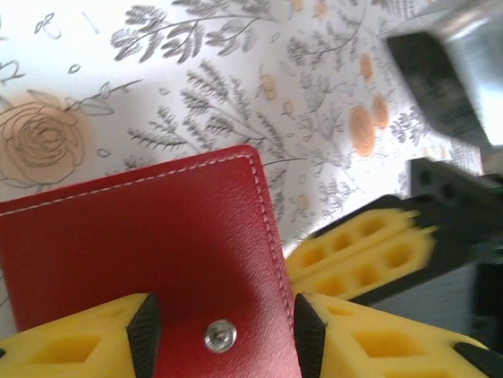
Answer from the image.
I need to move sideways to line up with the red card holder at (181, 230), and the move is 13 millimetres to the left.
